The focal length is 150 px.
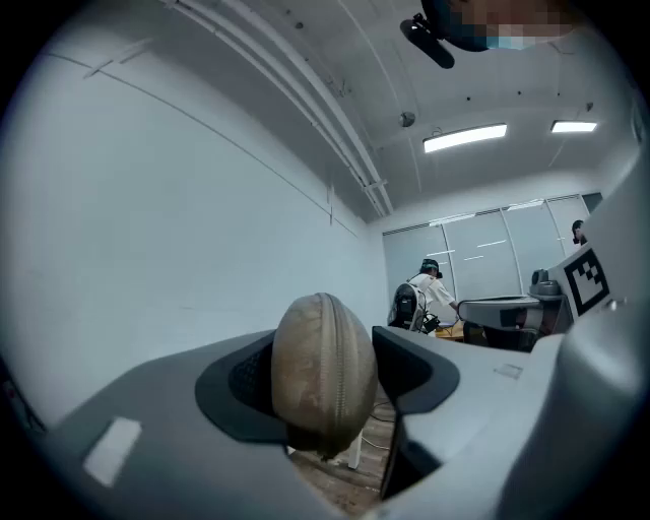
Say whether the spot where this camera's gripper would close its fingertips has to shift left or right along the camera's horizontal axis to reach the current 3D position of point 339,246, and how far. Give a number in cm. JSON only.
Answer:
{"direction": "right", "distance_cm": 15.0}

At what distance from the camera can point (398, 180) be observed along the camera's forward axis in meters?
2.593

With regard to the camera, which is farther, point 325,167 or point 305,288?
point 325,167

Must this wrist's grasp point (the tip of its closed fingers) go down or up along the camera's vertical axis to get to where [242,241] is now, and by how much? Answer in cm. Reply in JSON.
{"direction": "up", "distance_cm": 15.3}

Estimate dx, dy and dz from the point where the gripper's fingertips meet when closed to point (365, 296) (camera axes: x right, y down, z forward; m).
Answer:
(0.570, 0.512, 2.104)

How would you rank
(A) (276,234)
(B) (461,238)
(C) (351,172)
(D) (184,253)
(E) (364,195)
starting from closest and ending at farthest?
(D) (184,253), (A) (276,234), (C) (351,172), (B) (461,238), (E) (364,195)

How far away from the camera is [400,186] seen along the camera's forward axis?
256.2 cm

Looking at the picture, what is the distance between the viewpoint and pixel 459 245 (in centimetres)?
190.0

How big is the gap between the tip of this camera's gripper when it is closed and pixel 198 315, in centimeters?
78.9

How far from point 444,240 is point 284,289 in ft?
7.891

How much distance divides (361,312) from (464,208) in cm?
231.6

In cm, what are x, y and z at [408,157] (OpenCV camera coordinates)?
(145.2, -177.2, 223.1)

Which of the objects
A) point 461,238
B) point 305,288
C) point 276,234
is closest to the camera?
point 276,234

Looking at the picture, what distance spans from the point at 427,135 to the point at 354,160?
1404 millimetres

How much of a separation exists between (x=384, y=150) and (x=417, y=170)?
0.696 m

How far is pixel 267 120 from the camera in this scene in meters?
1.069

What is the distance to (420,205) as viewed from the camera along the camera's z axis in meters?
2.312

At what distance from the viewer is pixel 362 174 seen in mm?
1734

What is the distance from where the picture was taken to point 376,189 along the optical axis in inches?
82.97

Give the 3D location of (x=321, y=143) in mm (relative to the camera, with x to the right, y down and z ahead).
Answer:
(-69, -1612, 1862)

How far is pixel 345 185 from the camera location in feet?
7.413

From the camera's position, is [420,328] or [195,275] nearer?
[195,275]

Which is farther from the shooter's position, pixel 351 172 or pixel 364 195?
pixel 364 195

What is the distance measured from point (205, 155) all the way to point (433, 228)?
2849 mm

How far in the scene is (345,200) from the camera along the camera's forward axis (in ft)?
7.124

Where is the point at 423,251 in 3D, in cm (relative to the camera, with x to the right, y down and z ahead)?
(153.5, -10.9, 220.4)

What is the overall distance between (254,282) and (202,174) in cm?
68.9
